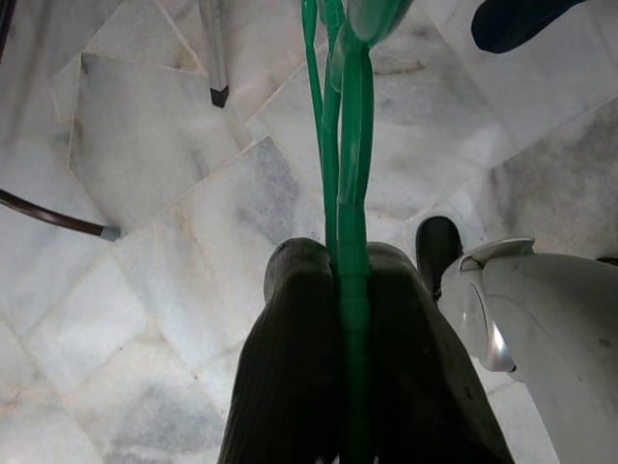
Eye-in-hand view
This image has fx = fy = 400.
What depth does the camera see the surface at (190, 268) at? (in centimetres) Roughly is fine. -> The surface at (190, 268) sits about 69cm away.
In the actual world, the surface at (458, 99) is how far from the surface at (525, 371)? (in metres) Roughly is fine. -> 0.50m
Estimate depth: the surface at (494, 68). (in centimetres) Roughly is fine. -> Close to 61cm.
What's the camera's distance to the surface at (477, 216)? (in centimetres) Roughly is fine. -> The depth is 61cm.
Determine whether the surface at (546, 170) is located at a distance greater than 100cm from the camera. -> no
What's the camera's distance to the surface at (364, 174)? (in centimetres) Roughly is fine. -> Close to 7cm.
